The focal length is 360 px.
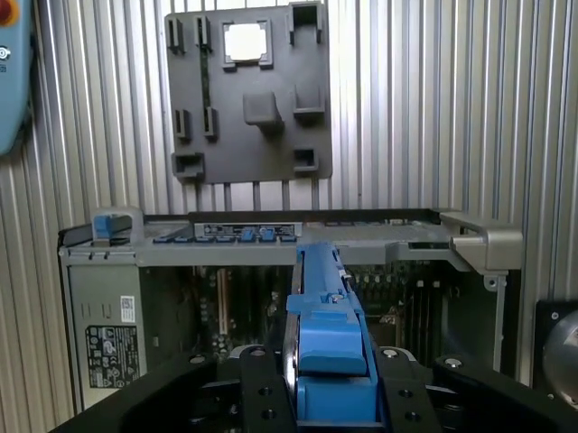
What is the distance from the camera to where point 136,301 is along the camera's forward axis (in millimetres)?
330

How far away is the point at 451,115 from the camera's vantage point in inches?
17.93

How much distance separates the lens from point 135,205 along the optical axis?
1.579 ft

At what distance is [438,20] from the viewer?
44.5 cm

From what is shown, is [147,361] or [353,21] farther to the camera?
[353,21]

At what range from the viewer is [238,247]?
317mm

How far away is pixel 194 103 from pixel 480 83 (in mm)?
366

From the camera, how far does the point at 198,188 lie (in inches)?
18.81

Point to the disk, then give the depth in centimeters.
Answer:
[330, 306], 13.1 centimeters

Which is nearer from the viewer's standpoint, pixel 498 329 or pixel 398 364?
pixel 398 364

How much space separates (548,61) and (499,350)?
36.5cm

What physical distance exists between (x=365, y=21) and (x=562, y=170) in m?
0.319

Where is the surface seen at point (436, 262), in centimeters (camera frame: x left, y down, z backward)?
(-19.2, 5.3, -46.2)

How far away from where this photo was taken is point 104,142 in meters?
0.472

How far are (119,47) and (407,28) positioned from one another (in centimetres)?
37.0

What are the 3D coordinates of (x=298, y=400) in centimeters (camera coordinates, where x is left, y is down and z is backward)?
(-0.3, 5.0, -9.9)

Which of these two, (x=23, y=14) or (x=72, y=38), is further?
(x=72, y=38)

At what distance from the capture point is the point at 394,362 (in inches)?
4.25
